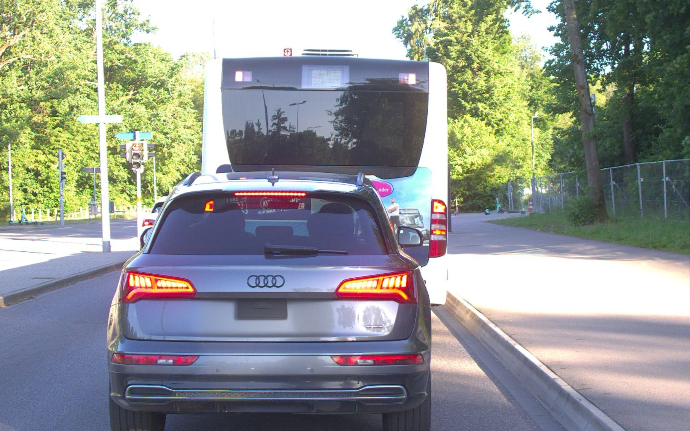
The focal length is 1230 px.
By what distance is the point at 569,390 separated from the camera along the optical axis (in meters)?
8.56

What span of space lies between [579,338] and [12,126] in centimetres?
6075

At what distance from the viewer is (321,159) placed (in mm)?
12325

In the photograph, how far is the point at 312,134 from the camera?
12.3 metres

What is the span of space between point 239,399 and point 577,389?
314 cm

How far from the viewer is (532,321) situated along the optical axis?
42.3 feet

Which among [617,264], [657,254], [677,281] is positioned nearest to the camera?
[677,281]

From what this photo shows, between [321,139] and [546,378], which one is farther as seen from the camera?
[321,139]

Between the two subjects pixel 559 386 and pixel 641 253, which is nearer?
pixel 559 386

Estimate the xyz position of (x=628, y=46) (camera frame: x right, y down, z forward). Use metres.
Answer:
(10.95, -6.28, 47.26)

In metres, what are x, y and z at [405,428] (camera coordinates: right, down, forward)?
(0.36, 1.22, 6.95)

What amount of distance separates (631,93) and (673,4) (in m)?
7.00

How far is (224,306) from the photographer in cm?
657

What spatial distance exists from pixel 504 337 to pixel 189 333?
19.4 ft

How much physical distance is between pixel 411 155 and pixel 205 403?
6237 millimetres

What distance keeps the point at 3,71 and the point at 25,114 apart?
306cm

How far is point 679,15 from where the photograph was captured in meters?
39.2

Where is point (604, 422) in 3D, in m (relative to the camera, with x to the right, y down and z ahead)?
(1.58, 1.26, 7.41)

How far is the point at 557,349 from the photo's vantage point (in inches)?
422

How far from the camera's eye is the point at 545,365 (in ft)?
32.3

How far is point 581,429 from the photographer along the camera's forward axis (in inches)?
304

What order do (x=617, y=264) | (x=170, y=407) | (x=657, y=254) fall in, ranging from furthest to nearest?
(x=657, y=254) > (x=617, y=264) > (x=170, y=407)

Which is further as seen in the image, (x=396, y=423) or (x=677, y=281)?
(x=677, y=281)
